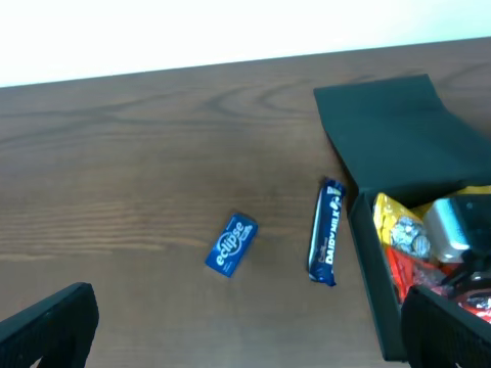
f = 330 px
Determine the vector, in cm, from the camera's origin to the blue Oreo packet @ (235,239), with components along x right, y down, z forward.

(-1.3, 7.3, 43.7)

Compute the position of the lid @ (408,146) relative to the camera in cm. Axis convention: x right, y down, z forward.

(22.9, -5.3, 46.6)

